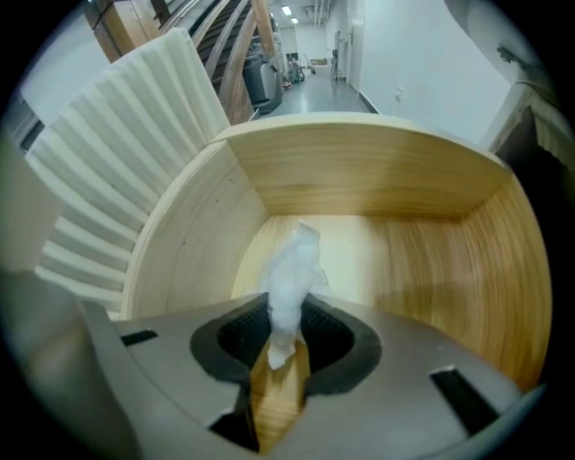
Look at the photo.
<question>From the drawer floor at pixel 395,260, how far is the point at 271,149? Answer in mm. No need to be exact.</question>
<answer>Just about 141 mm.</answer>
<question>How much is the distance from the point at 402,194 to the point at 271,290? Answer in mm. No need to be exact.</question>
<answer>Around 133 mm.</answer>
<question>Please tell me the depth of the point at 402,194 as seen from the camera. Answer in mm. No need to be exact.</question>
<answer>I'd say 95 mm.</answer>
<question>closest to cam between the point at 273,119 and the point at 311,243?</question>
<answer>The point at 273,119 sits closer.</answer>
